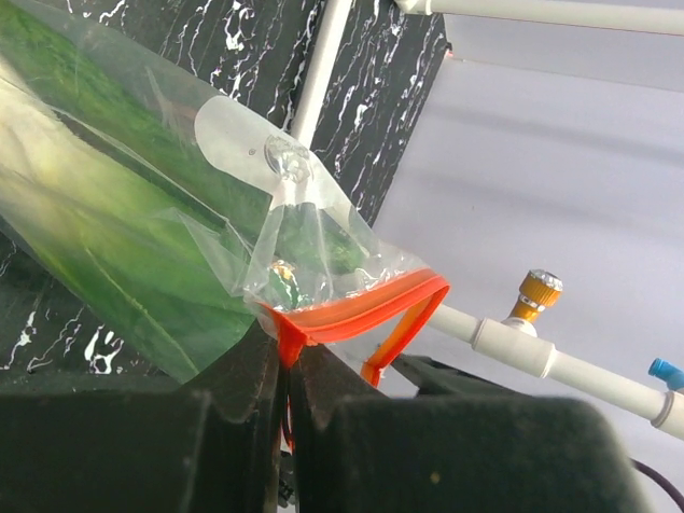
1. What's the camera depth reading for the point at x=651, y=121? Roughly is fine.
853 mm
2. The point at x=277, y=107 is it farther from camera than the point at x=548, y=231? Yes or no?
no
3. Measured from the camera, is the point at x=303, y=141 farther than the point at x=573, y=185? Yes or no?
no
4. Where along the depth axis is the point at x=497, y=80, counting from the camera? Roughly is fine.
955 mm
5. What distance is the point at x=41, y=185 from the camera at? Roughly is fine.
174 mm
6. In three-dimensional space, how far apart are the point at x=573, y=185 and the point at x=303, y=141? Roughly is fine.
561 mm
